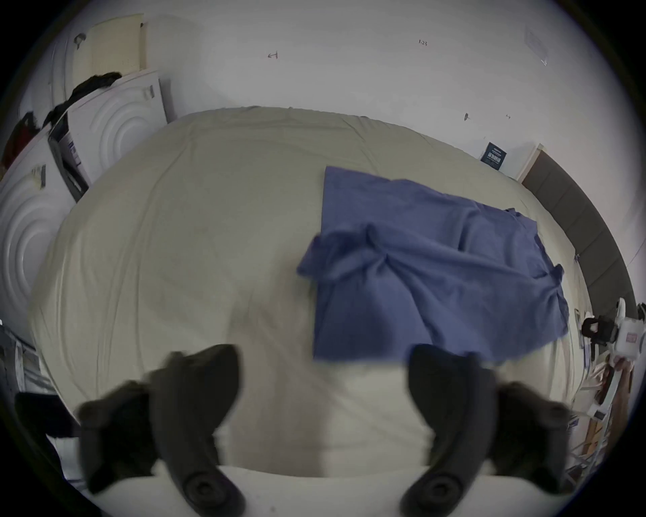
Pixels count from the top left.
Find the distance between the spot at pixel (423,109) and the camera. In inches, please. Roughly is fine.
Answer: 27in
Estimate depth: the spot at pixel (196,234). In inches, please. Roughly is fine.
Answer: 8in
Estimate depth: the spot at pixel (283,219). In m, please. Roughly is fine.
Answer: 0.24m
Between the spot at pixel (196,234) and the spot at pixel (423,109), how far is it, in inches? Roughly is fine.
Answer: 43in
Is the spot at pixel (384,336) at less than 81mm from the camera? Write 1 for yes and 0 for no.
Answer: 0
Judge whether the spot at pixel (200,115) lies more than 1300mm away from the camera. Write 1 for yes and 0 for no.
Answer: 0
